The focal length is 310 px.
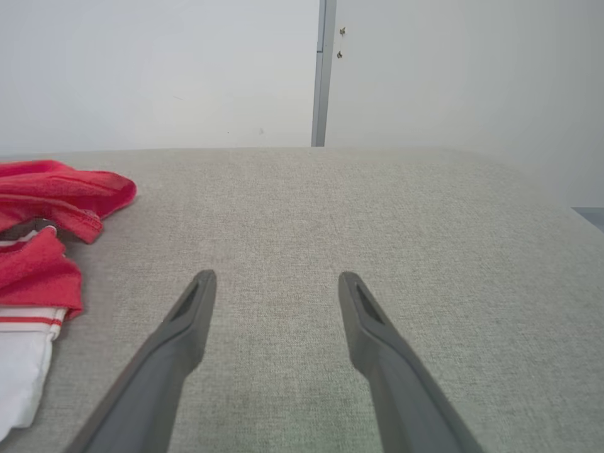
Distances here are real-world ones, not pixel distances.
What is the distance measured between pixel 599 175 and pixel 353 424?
1.074 m

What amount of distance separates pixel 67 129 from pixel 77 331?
56.5cm

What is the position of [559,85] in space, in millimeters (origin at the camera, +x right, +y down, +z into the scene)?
(571, -312, 721)

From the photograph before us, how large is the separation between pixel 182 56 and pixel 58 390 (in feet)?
1.767

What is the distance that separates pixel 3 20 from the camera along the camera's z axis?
1.443 feet

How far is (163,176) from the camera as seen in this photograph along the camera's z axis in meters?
0.310

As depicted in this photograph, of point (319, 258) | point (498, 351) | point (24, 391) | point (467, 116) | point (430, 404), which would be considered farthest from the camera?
point (467, 116)

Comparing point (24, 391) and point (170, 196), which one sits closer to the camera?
point (24, 391)

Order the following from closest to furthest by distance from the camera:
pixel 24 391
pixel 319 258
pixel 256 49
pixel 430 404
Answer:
pixel 430 404 < pixel 24 391 < pixel 319 258 < pixel 256 49

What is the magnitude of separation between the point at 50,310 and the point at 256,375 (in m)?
0.122

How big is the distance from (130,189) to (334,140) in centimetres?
53.3

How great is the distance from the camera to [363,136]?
728 mm

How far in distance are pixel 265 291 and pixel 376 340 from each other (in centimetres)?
12.8

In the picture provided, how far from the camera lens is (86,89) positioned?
523 millimetres

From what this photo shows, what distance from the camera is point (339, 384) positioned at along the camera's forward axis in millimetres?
162

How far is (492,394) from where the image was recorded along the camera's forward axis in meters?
0.162

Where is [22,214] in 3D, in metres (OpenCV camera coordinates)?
(-0.176, -0.007, 0.178)

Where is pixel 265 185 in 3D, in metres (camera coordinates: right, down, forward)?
(-0.036, -0.040, 0.306)

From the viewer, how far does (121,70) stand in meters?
0.514

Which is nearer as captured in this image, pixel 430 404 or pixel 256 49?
pixel 430 404

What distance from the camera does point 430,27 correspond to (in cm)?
61.8

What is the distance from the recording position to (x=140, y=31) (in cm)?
48.7

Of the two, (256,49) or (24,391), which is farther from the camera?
(256,49)
